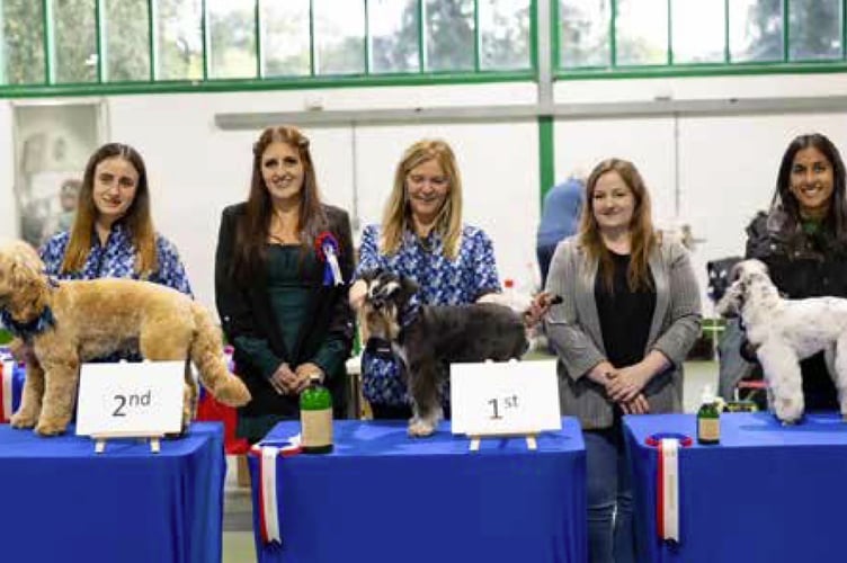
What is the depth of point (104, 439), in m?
2.258
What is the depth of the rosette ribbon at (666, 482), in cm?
218.4
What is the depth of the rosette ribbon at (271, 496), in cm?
222.5
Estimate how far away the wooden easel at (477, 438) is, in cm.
226.4
